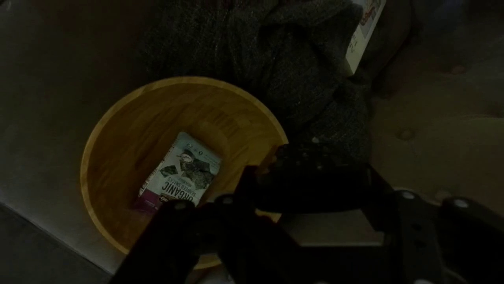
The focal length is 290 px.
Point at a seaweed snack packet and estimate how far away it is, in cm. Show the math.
Position in the image: (185, 169)
Opposite edges: (156, 167), (200, 199)
Apparent size = √((200 - 156)² + (199 - 167)²) = 54 px
True size ≈ 8.7 cm
Depth = focal length × true size / apparent size = 290 × 8.7 / 54 = 46.7 cm
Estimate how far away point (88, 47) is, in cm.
45.9
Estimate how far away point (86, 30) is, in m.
0.455
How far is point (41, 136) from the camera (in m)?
0.474
